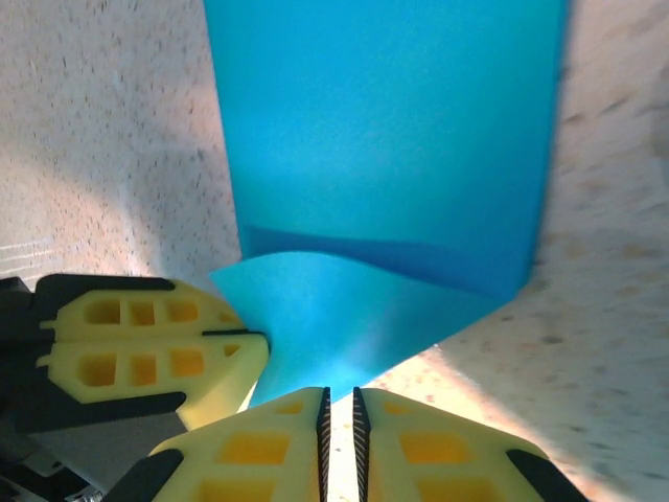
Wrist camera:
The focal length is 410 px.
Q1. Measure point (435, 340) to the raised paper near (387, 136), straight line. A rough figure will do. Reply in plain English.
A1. ~5 cm

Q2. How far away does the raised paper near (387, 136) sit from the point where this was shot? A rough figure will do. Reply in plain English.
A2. 10 cm.

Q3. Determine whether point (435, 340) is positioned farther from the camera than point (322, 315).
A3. No.

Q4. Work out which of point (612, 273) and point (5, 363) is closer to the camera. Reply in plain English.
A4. Point (612, 273) sits closer.

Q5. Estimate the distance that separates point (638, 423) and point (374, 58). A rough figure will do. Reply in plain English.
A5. That's roughly 9 cm.

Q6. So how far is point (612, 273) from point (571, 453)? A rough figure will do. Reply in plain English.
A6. Around 4 cm.

